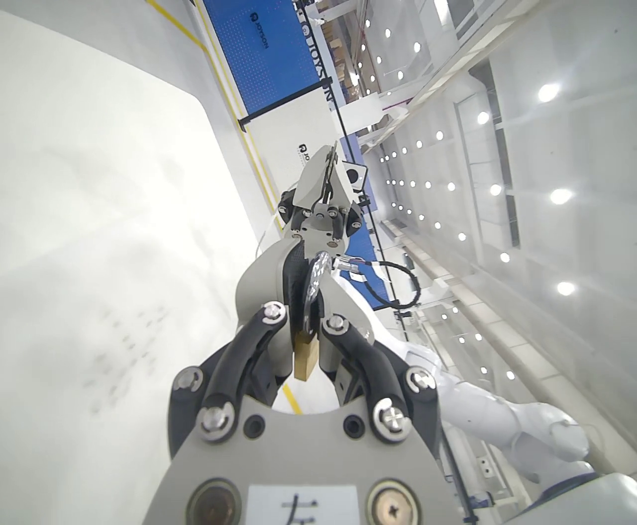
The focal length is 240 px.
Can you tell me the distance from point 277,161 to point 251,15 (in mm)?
1528

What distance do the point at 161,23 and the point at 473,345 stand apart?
7.297 meters

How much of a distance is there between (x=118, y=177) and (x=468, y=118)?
630.3 centimetres

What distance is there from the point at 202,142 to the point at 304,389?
244.0cm

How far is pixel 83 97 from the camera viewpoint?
239mm

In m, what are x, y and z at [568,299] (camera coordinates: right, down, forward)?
(4.521, 0.634, 3.838)

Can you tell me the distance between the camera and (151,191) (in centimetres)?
31.2

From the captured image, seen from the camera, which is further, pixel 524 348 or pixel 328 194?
pixel 524 348

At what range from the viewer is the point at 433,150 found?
18.784ft

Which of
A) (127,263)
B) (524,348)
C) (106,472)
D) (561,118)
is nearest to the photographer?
(106,472)

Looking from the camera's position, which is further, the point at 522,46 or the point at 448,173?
the point at 448,173

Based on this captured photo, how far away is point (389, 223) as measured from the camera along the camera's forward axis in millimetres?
7207

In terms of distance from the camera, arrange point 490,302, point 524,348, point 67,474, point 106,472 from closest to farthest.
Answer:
point 67,474
point 106,472
point 524,348
point 490,302

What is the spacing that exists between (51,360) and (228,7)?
3660 millimetres

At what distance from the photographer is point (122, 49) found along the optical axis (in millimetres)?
1217

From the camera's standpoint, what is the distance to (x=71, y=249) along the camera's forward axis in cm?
20.0

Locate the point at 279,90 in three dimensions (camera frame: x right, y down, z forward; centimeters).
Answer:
(-34.3, -197.7, 265.7)

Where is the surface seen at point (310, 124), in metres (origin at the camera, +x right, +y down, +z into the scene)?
(0.017, -1.623, 2.744)

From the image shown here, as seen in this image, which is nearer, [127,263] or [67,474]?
[67,474]

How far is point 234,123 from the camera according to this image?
268.0 cm

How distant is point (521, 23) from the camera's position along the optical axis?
2.990 meters

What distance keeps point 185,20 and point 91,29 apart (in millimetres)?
1597

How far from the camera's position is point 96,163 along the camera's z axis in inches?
9.55
